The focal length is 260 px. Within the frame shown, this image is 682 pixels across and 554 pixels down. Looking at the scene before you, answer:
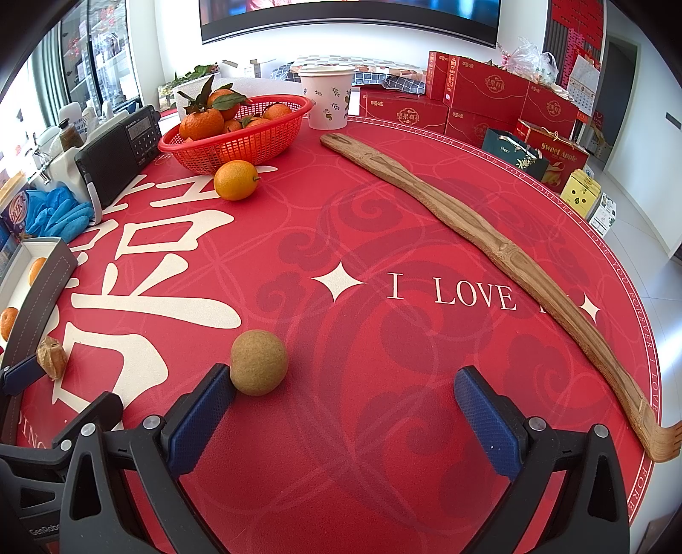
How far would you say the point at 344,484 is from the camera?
0.086 meters

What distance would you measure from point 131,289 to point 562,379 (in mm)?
284

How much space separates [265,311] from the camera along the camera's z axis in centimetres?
13.4

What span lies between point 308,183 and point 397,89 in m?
1.344

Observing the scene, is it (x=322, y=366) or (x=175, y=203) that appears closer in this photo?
(x=322, y=366)

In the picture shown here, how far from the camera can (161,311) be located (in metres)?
0.133

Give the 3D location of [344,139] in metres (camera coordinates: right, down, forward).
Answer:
(0.001, -0.162, 0.248)

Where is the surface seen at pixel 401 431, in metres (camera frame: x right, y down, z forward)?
(0.025, 0.060, 0.099)

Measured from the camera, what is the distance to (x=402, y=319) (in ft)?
0.433

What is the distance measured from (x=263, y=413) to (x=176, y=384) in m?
0.050

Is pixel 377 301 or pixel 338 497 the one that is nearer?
pixel 338 497

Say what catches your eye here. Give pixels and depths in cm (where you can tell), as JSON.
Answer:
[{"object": "red mesh basket", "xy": [239, 141]}, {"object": "loose orange", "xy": [237, 180], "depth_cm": 17.3}, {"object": "brown longan", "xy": [259, 362], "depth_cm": 9.5}, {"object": "long wooden back scratcher", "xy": [490, 247], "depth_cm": 15.4}, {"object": "red gift bag", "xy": [554, 154]}, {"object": "black radio", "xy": [119, 154]}]

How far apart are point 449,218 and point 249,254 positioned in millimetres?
138

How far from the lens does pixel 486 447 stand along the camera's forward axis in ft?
0.230

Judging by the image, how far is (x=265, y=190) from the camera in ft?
0.667

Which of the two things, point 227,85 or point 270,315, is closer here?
point 270,315

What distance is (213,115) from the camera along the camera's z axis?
0.190 meters

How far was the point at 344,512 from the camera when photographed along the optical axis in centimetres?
7.8
